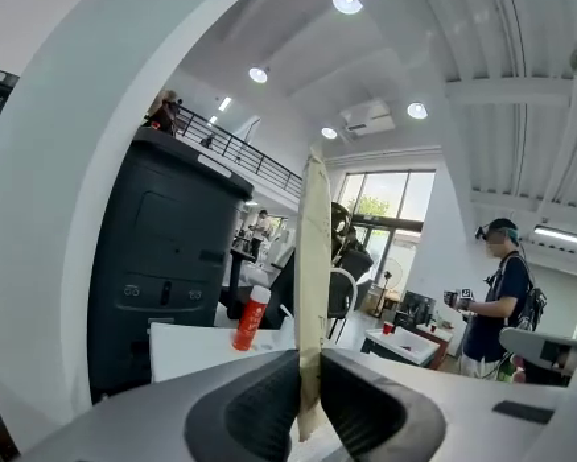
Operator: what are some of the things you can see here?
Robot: table, red canister, dark bin-like container, person, ceiling lights, windows
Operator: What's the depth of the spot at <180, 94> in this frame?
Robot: Along the camera's viewing axis, the spot at <180, 94> is 4.52 m out.
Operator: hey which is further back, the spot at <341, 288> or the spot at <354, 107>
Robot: Of the spot at <341, 288> and the spot at <354, 107>, the more distant from the viewpoint is the spot at <354, 107>.
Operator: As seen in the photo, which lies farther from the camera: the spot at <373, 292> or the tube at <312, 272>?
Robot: Of the two, the spot at <373, 292> and the tube at <312, 272>, the farther is the spot at <373, 292>.
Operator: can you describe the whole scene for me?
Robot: it's a bright, high-ceilinged indoor workspace with a railed upper level and tall windows at the back. a gripper is in front over a pale table, with a long cream-colored strip standing upright between its fingers. someone in a cap and dark shirt stands on the right holding a device, and a big dark container is on the left.
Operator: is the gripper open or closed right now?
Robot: closed on a thin cream-colored strip
